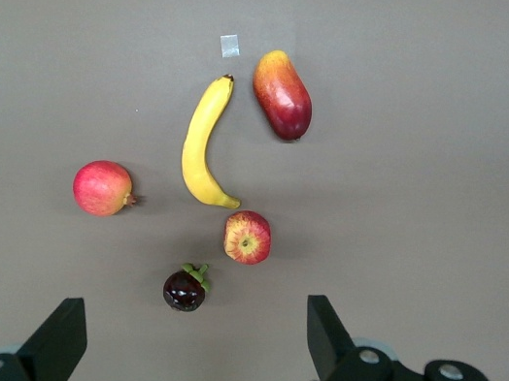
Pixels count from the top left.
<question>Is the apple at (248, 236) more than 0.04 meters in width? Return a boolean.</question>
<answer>true</answer>
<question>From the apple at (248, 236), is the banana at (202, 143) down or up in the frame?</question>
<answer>up</answer>
